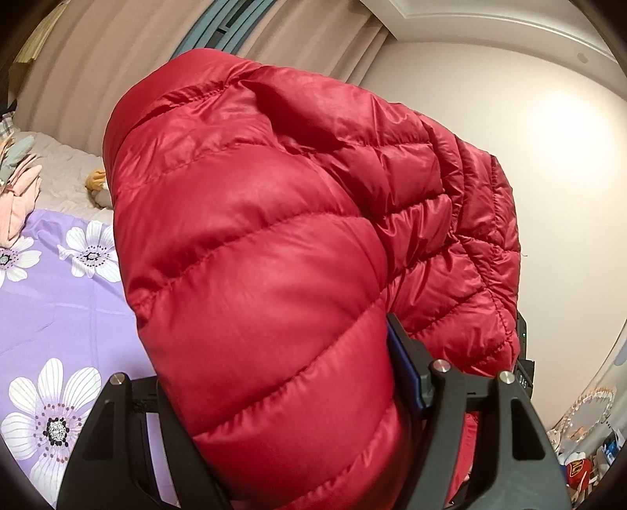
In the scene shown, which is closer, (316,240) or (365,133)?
(316,240)

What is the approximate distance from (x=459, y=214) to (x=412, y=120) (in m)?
0.06

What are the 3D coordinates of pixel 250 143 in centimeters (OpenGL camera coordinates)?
(-2.3, 4.0, -7.7)

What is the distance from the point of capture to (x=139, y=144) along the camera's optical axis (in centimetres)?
6.7

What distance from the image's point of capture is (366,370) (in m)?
0.07

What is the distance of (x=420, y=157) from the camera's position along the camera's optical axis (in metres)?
0.11

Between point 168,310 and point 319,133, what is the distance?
8.4 centimetres

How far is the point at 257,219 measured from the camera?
6.4 cm

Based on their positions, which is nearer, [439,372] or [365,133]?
[439,372]

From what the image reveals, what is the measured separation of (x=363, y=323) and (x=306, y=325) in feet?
0.08

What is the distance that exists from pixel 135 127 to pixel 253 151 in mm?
61

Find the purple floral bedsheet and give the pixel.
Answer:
[58,314]

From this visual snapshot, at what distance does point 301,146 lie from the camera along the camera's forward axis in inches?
3.62

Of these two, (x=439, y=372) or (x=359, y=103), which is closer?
(x=439, y=372)

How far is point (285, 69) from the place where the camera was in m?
0.09

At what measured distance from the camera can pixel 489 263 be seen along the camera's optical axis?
124mm

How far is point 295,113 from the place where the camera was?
89 millimetres

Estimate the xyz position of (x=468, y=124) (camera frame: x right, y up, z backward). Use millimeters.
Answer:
(651, 572, -777)
